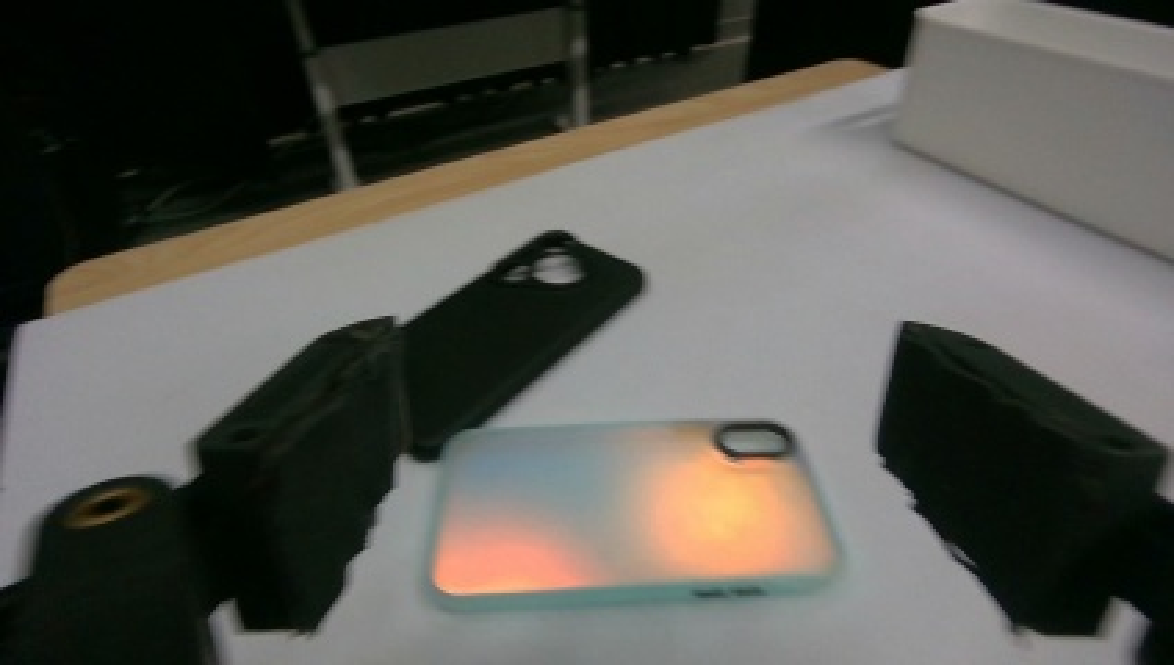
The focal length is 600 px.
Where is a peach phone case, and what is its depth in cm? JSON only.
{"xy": [629, 513], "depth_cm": 23.2}
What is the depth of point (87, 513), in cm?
6.1
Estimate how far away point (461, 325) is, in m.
0.30
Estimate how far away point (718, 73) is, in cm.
242.5
